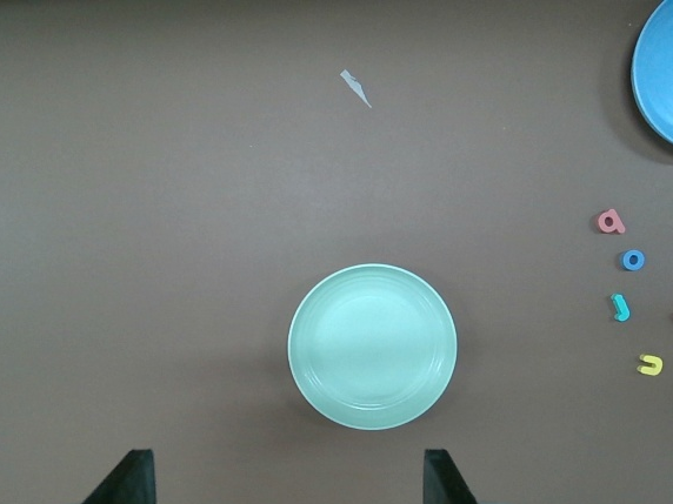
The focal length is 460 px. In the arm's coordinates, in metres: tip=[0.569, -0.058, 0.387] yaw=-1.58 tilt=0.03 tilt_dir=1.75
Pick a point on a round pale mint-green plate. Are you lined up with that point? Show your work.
Round pale mint-green plate: pixel (371, 331)
Spot straight below the gripper: (321, 308)
Gap right in the image ≈ 0.058 m
Gap up in the image ≈ -0.030 m
Image right, in the arm's axes = (cos(yaw), sin(yaw)) = (cos(-1.58), sin(-1.58)) = (-0.009, -1.000)
Image up, in the arm's axes = (-sin(yaw), cos(yaw)) = (1.000, -0.009)
Move = gap right × image right + gap up × image up = 0.058 × (-0.009, -1.000) + (-0.030) × (1.000, -0.009) = (-0.031, -0.058) m
New position = tip + move = (0.569, -0.058) + (-0.031, -0.058) = (0.538, -0.116) m
Distance to move = √((-0.031)² + (-0.058)²) = 0.066 m
Lined up (within 0.02 m)? 0.066 ≥ 0.02, so no
